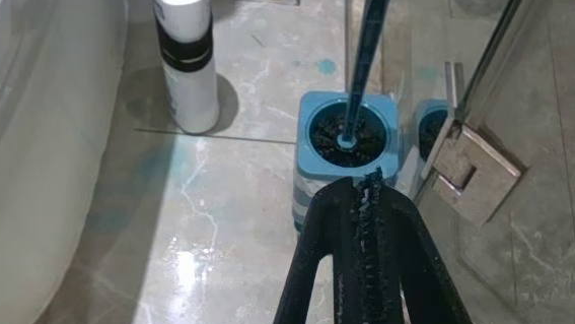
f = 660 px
What's the distance to pixel x=240, y=51 from the camera position?

Looks like 93.0 cm.

From the viewpoint of this shot, is pixel x=2, y=118 under 29 cm away?

no

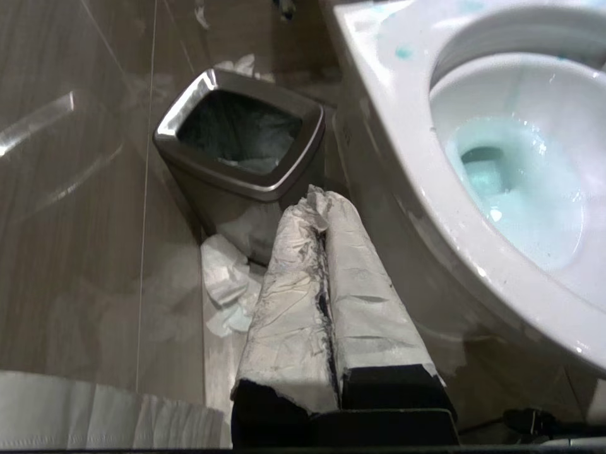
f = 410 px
What's the distance to pixel x=278, y=38 from the camera position?

Looks like 98.4 cm.

From the viewpoint of this shot, is pixel x=276, y=61 under 48 cm away?

no

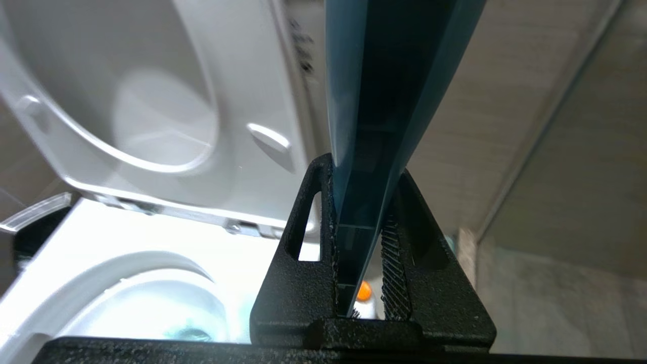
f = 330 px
What's the distance to pixel x=596, y=131 from the camera position?

Looks like 51.7 cm.

From the viewpoint of this shot, is pixel x=141, y=281 under 20 cm away?

no

